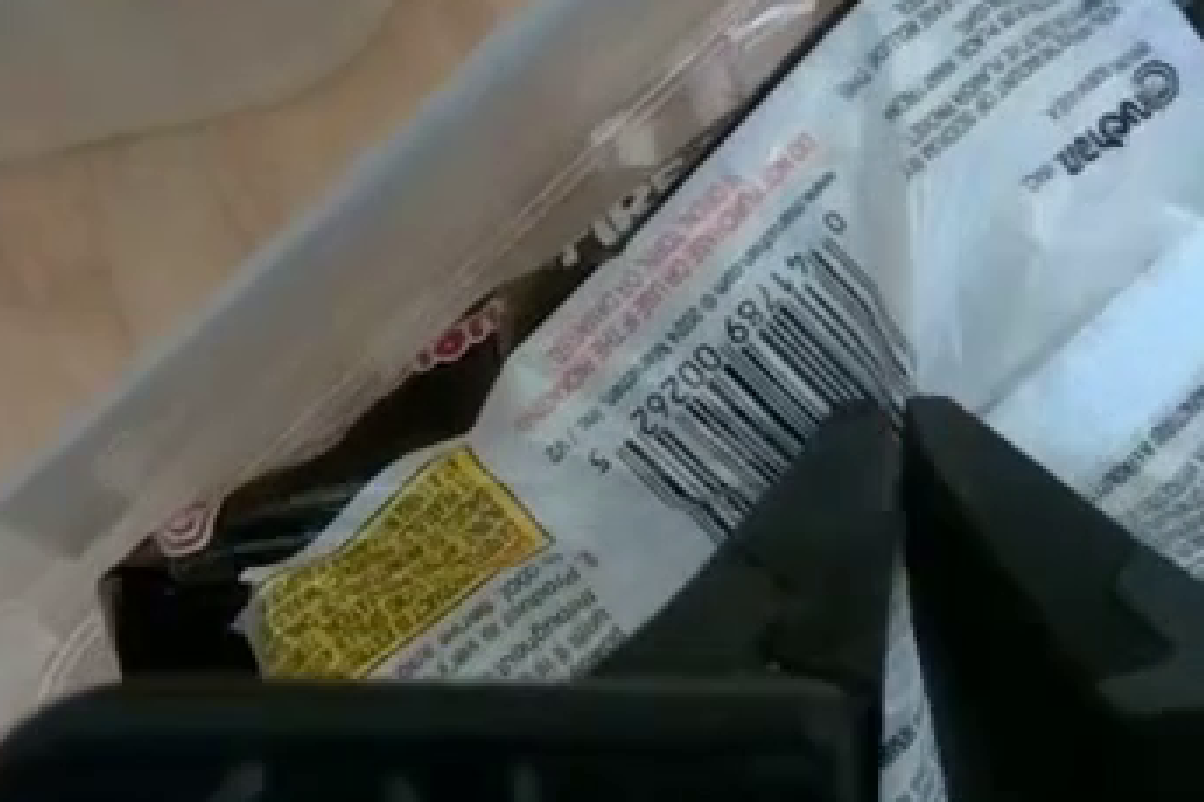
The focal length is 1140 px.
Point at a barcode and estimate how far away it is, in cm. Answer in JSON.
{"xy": [803, 355], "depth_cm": 11.8}
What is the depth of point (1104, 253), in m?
0.119
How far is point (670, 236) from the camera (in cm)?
11.9
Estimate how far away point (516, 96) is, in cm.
12.5
